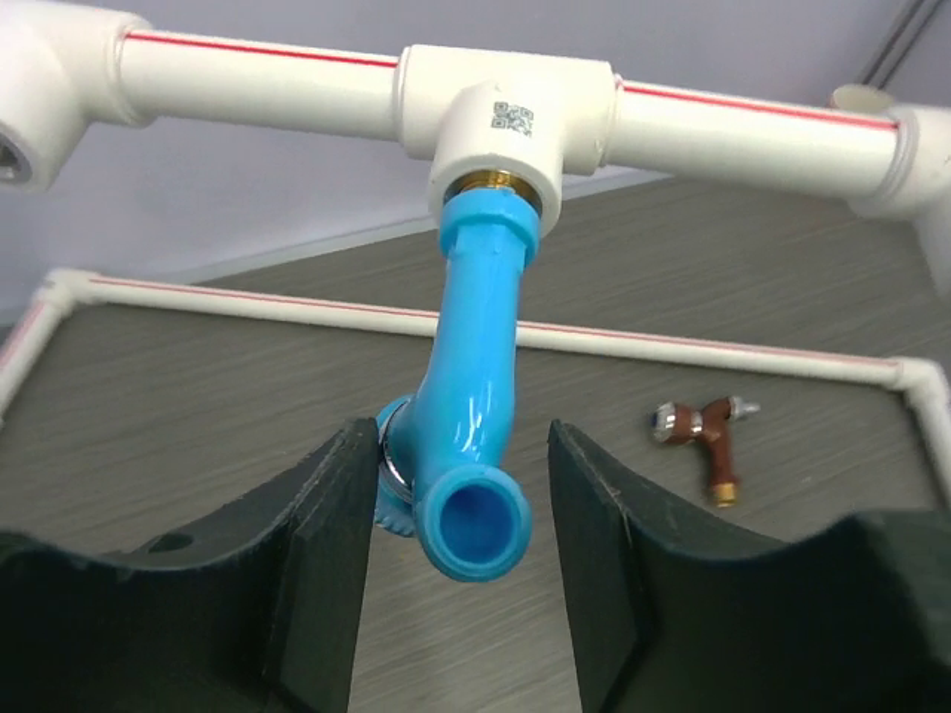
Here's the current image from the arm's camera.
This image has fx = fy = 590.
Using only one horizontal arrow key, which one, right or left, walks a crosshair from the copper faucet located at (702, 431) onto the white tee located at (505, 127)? Left
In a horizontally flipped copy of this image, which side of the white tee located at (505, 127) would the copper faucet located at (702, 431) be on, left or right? Left
